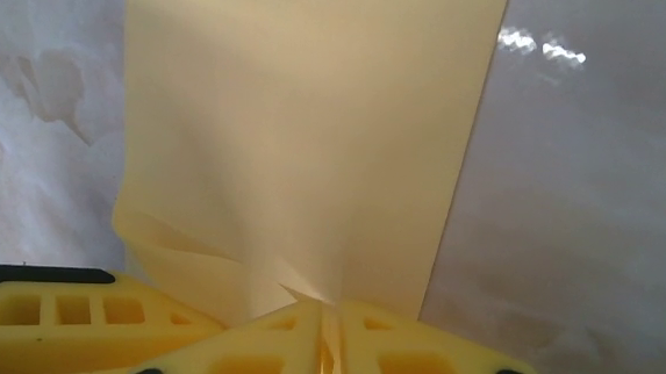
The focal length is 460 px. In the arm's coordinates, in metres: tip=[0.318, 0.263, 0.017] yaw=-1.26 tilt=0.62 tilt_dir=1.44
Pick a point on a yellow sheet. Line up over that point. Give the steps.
Yellow sheet: at (314, 7)
Spot straight below the gripper: (353, 302)
Gap right in the picture ~ -0.008 m
Gap up in the picture ~ 0.063 m
Picture right, in the arm's axes = (cos(yaw), sin(yaw)) = (cos(-1.26), sin(-1.26)) = (0.306, -0.952)
Picture up, in the arm's axes = (-sin(yaw), cos(yaw)) = (0.952, 0.306)
Move = gap right * picture right + gap up * picture up = -0.008 * (0.306, -0.952) + 0.063 * (0.952, 0.306) = (0.058, 0.027) m
Target = tip + move = (0.318, 0.263) + (0.058, 0.027) = (0.376, 0.290) m
Distance to move = sqrt(0.058**2 + 0.027**2) = 0.064 m
Lined up before the move (within 0.02 m)? 0.064 >= 0.02, so no
